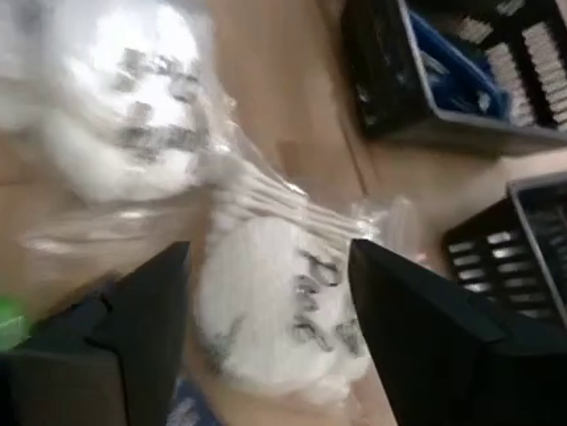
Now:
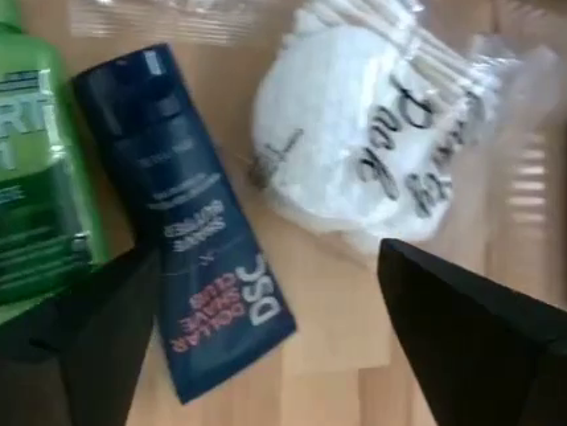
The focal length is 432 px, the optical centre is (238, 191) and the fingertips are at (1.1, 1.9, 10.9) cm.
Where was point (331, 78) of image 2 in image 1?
[254, 264]
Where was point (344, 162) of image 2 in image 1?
[282, 331]
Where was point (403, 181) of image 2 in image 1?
[334, 333]
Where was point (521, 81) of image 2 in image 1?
[393, 223]
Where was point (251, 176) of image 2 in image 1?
[208, 364]
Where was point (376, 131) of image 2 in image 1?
[301, 297]
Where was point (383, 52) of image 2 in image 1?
[290, 231]
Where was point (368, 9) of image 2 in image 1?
[269, 201]
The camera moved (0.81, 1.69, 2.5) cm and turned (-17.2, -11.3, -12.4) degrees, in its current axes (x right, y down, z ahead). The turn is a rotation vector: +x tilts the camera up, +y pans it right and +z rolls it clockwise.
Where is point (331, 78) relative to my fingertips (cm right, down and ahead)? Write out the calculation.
In image 1: (254, 264)
Lens distortion: small
With the camera's turn undone = (254, 264) rotated by (17.2, 11.3, 12.4) degrees = (338, 145)
Disparity in y = 145 - 78 = 67 px
Pixels from centre = 145 - 191 = -46 px
Depth = (focal length × move down - pixels from centre × move ahead) / disparity = (432 × 1.69 - (-46) × 2.5) / 67 = (730.08 - (-115)) / 67 = 845.08 / 67 = 12.6 cm
Right of the camera = (x - centre x) × depth / focal length = (331 - 238) × 12.6 / 432 = 2.7 cm
Down from the camera = (y - centre y) × depth / focal length = (78 - 191) × 12.6 / 432 = -3.3 cm
From the fingertips = (right, down, depth) - fingertips = (2.7, -3.3, 12.6) - (1.1, 1.9, 10.9) = (1.6, -5.2, 1.7) cm
Would the fingertips close on that exact spot? no
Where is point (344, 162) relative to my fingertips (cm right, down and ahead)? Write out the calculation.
In image 1: (282, 331)
Lens distortion: small
With the camera's turn undone = (282, 331) rotated by (17.2, 11.3, 12.4) degrees = (349, 215)
Disparity in y = 215 - 162 = 53 px
Pixels from centre = 215 - 191 = 24 px
Depth = (focal length × move down - pixels from centre × move ahead) / disparity = (432 × 1.69 - 24 × 2.5) / 53 = (730.08 - 60) / 53 = 670.08 / 53 = 12.6 cm
Right of the camera = (x - centre x) × depth / focal length = (344 - 238) × 12.6 / 432 = 3.1 cm
Down from the camera = (y - centre y) × depth / focal length = (162 - 191) × 12.6 / 432 = -0.8 cm
From the fingertips = (right, down, depth) - fingertips = (3.1, -0.8, 12.6) - (1.1, 1.9, 10.9) = (2.0, -2.7, 1.7) cm
Would the fingertips close on that exact spot? no
